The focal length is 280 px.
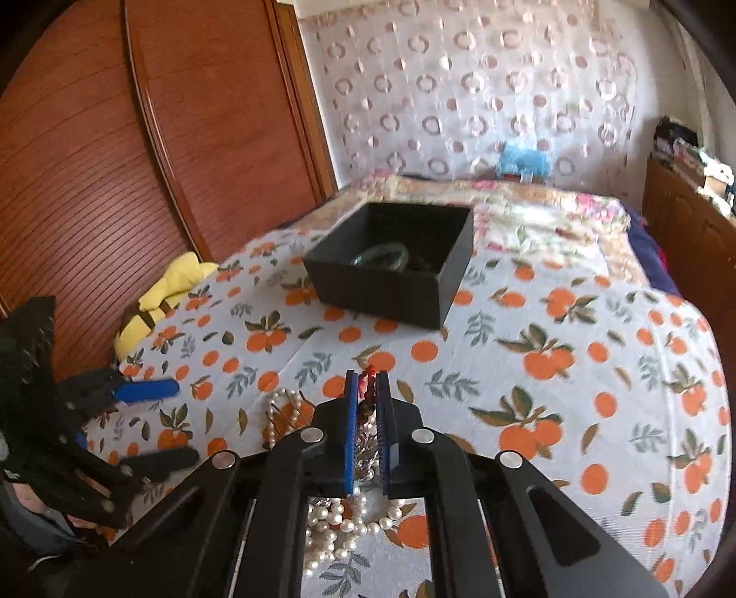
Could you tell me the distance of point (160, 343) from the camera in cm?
30.1

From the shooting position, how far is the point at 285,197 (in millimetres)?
1154

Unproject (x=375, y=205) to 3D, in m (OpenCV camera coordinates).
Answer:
(0.010, -0.122, 0.315)

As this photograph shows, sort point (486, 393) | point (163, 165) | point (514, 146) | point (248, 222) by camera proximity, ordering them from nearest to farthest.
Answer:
1. point (486, 393)
2. point (163, 165)
3. point (248, 222)
4. point (514, 146)

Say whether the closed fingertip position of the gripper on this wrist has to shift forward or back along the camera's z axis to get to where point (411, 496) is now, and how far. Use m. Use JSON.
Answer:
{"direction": "back", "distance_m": 0.062}

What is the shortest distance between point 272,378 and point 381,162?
2.156 meters

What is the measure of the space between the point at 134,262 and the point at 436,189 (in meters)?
1.270

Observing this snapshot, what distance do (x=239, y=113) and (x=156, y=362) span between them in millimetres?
1006

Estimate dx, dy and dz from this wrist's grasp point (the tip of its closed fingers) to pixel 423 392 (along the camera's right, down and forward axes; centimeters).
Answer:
(3.9, 2.1, 6.2)

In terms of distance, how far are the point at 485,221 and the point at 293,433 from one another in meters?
1.031

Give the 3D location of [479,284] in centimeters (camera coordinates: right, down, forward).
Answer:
(11.0, -2.6, 26.0)

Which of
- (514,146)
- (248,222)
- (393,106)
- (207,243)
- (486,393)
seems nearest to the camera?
(486,393)

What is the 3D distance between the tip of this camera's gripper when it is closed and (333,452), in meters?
0.056

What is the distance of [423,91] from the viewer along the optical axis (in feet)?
4.856

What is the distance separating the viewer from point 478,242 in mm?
823

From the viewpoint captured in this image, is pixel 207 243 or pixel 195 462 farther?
pixel 207 243

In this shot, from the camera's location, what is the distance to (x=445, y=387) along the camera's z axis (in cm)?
18.9

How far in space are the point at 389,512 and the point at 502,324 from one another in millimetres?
168

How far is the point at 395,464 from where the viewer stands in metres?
0.071

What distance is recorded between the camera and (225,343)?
0.273m

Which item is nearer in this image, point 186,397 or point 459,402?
point 459,402

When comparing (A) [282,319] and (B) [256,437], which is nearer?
(B) [256,437]

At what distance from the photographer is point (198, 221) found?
0.807 m

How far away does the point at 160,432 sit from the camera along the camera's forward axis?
198mm

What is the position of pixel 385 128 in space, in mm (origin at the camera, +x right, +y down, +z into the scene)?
(140, -1347, 1787)

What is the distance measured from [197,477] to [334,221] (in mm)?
1057

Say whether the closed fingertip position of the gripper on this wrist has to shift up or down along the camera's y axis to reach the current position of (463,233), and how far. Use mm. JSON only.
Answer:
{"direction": "up", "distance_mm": 104}
